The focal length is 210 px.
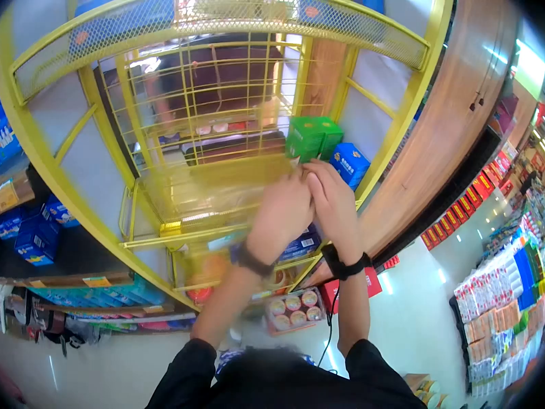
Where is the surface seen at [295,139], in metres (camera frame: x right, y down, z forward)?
(0.048, -0.133, 0.417)

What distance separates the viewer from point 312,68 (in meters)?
0.475

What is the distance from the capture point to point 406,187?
1.579 ft

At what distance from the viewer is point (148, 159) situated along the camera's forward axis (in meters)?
0.535

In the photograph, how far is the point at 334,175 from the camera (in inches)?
13.38

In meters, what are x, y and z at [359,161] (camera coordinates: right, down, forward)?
(0.161, -0.077, 0.355)

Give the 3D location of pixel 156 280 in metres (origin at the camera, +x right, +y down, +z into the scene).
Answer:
(-0.287, 0.193, 0.440)

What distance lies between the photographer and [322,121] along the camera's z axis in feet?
1.362

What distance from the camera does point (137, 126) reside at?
17.34 inches

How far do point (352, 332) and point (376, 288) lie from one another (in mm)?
999

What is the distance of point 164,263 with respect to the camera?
563 mm

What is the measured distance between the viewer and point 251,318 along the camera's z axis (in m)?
1.211

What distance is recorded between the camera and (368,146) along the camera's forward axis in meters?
0.357
